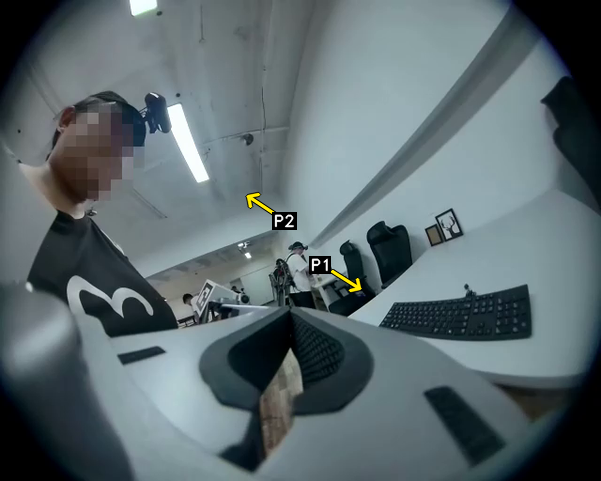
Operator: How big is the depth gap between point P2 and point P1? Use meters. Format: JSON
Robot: {"answer_m": 1.38}
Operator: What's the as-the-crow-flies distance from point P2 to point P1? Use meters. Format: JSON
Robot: {"answer_m": 2.70}
